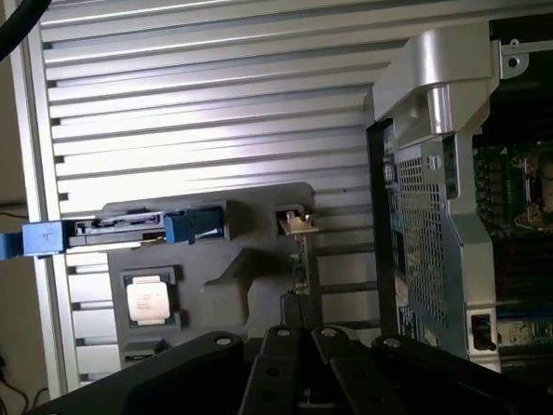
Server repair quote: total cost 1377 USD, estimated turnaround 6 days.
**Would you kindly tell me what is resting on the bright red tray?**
The tray is dark grey, not red.

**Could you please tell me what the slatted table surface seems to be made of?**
Metal, possibly aluminium

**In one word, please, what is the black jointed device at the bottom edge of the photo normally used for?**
Gripping

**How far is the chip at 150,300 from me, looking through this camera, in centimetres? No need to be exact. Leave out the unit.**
36

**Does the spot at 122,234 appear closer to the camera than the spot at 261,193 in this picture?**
Yes

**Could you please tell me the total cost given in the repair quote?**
1377 USD

